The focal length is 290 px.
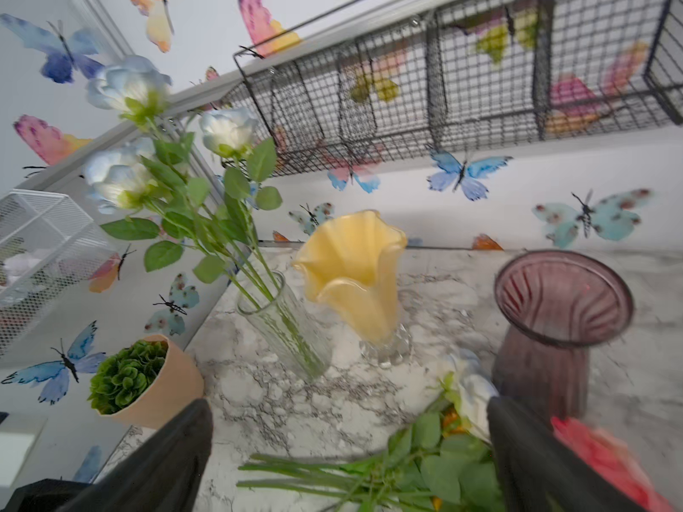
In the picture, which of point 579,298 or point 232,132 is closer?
point 579,298

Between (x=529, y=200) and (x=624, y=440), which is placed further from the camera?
(x=529, y=200)

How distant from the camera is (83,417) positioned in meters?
0.562

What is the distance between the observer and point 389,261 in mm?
337

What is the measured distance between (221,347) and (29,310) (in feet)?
1.049

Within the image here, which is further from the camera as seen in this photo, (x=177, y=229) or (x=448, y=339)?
(x=448, y=339)

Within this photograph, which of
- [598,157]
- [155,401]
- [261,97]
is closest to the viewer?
[598,157]

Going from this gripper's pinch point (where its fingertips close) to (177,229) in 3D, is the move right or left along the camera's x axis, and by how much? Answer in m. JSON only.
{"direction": "left", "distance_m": 0.214}

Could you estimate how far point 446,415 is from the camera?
36.7cm

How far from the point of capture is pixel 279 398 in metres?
0.506

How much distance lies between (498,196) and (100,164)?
1.882 feet

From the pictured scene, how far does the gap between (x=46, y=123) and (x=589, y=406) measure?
93.2 centimetres

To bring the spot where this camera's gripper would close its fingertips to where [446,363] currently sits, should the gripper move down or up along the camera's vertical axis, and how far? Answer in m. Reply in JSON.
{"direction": "down", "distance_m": 0.089}

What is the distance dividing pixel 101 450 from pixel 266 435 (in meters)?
0.392

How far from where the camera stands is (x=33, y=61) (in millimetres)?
489

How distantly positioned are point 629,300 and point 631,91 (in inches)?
11.95

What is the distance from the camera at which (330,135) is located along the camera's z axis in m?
0.539

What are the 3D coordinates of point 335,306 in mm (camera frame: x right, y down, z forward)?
(-6, 57, 347)

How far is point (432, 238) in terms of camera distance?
62.5 cm

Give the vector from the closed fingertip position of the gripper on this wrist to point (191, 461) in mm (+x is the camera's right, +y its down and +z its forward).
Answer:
(-47, 8, -8)

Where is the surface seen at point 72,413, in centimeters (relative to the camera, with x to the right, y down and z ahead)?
(-51.1, 27.8, 54.9)

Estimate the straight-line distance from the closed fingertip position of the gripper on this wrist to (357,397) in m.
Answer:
0.402

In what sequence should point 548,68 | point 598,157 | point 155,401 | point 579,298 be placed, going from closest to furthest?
point 579,298, point 548,68, point 598,157, point 155,401

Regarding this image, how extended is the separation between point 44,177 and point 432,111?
2.123 feet

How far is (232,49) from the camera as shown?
50.0 cm

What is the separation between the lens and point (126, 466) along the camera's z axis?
67 mm

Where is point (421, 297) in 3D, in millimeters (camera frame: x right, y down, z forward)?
(155, 74, 548)
